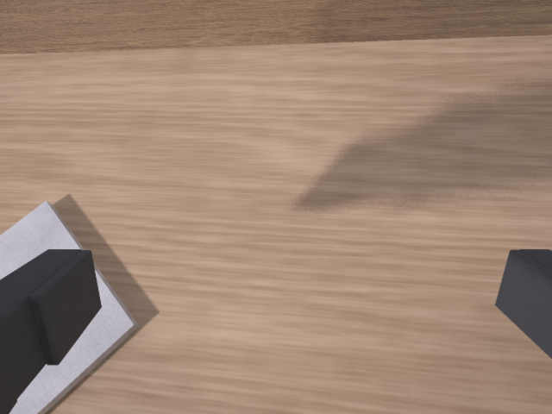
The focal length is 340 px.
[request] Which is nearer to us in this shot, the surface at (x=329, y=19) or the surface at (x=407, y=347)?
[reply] surface at (x=407, y=347)
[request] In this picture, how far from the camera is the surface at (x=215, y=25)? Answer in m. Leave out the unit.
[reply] 1.232
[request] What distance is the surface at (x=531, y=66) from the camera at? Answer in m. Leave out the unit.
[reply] 0.146
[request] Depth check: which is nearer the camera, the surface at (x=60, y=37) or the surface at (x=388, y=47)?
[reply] surface at (x=388, y=47)
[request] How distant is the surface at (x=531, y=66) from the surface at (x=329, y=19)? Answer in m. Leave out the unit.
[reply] 1.186
